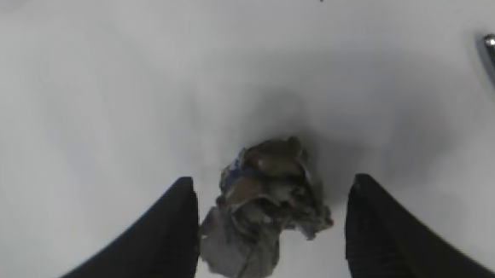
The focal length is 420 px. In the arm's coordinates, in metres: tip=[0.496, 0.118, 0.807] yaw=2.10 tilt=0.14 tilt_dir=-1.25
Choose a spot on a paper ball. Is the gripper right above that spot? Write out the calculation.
Paper ball: pixel (264, 219)
Where the gripper would land: (270, 187)
Error right in the image ≈ 0.000 m
Error up in the image ≈ -0.002 m
Image right, in the arm's axes = (cos(yaw), sin(yaw)) = (cos(2.10), sin(2.10)) = (-0.505, 0.863)
Image up, in the arm's axes = (-sin(yaw), cos(yaw)) = (-0.863, -0.505)
Move = error right · image right + error up · image up = 0.000 · (-0.505, 0.863) + (-0.002) · (-0.863, -0.505) = (0.002, 0.001) m
New position = tip + move = (0.496, 0.118) + (0.002, 0.001) = (0.498, 0.119) m
Length of the move = √(0.002² + 0.001²) = 0.002 m
Lined up (within 0.02 m)? 0.002 < 0.02, so yes
